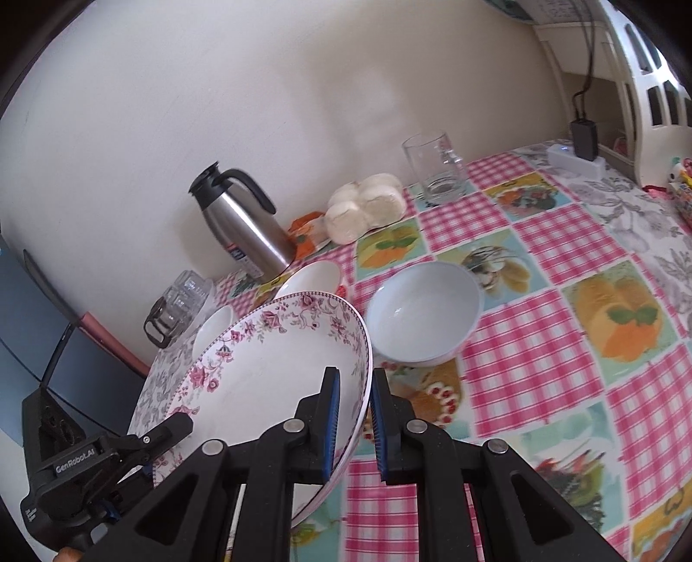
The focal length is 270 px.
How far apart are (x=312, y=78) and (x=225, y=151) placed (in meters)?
0.268

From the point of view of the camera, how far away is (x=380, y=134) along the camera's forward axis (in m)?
0.483

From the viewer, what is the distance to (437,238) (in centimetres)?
36.3

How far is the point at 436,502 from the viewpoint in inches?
1.79

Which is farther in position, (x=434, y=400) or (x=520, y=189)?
(x=520, y=189)

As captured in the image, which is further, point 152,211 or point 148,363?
point 148,363

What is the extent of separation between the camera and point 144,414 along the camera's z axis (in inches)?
20.25

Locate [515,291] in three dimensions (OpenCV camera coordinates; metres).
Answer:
(0.178, -0.014, 0.247)

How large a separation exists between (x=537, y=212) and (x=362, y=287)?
28.3 cm

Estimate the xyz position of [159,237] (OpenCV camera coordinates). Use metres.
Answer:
(-0.621, -0.217, 0.679)

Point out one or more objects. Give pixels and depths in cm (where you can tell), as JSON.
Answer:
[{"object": "pale blue ceramic bowl", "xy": [424, 316], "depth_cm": 26.1}, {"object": "red-rimmed white bowl", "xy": [316, 277], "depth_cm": 37.8}, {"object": "black handle", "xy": [254, 187], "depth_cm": 43.3}, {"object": "clear glass mug", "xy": [437, 169]}]

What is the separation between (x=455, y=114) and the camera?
42.8cm

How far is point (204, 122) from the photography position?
17.51 inches

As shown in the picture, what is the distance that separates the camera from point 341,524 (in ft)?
0.599

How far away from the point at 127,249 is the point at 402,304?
3.265 feet

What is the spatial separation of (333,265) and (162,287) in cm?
85.6

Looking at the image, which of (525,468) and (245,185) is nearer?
(525,468)

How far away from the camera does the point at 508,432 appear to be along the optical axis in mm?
170
